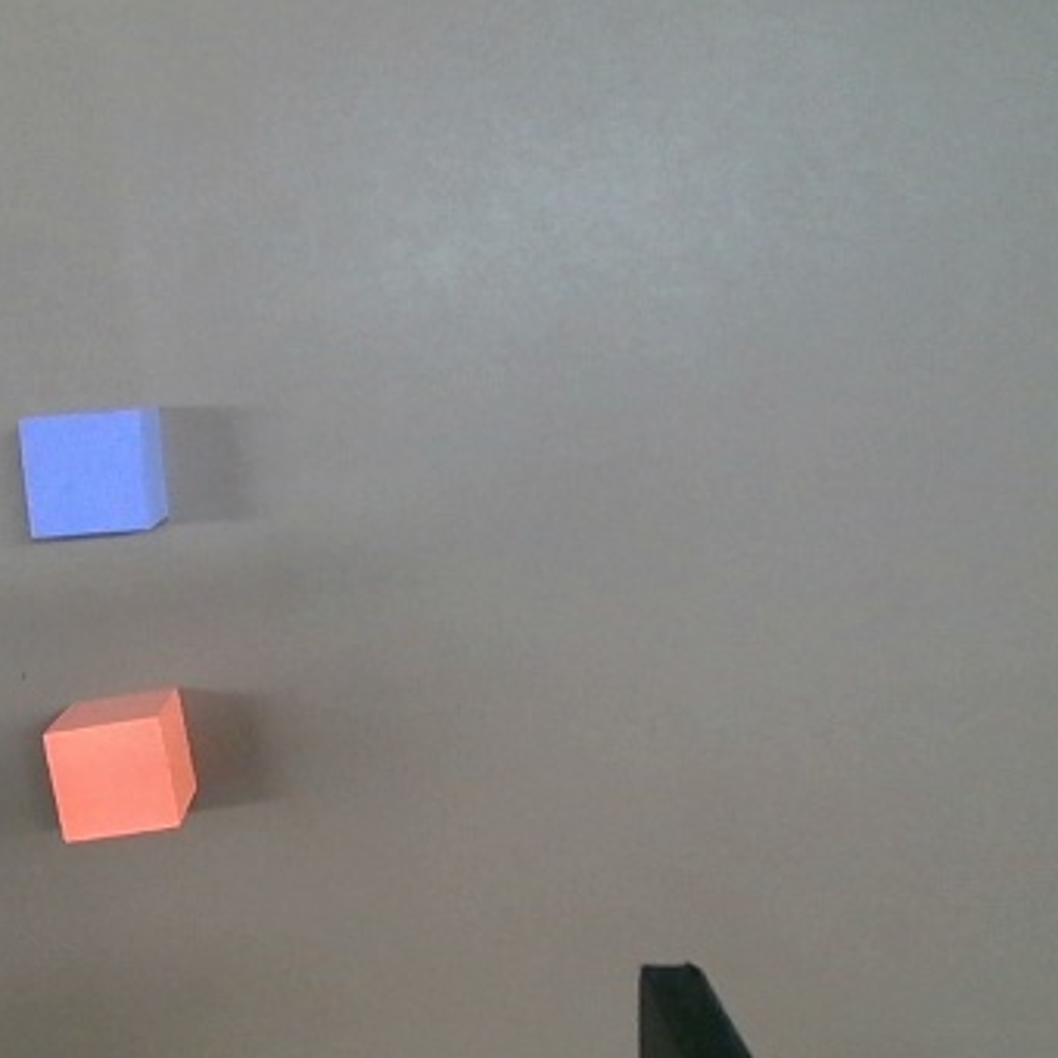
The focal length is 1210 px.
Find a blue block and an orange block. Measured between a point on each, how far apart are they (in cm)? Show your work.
Blue block: at (91, 465), depth: about 59.6 cm
Orange block: at (119, 754), depth: about 62.0 cm
Gap in the image plane: about 14.8 cm
Depth gap = 62.0 - 59.6 = 2.4 cm
Total distance = sqrt(gap in the image plane^2 + depth gap^2) = sqrt(14.8^2 + 2.4^2) = 15.0 cm
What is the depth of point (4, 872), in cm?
70.0
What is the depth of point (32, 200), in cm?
63.8
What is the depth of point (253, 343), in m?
0.648
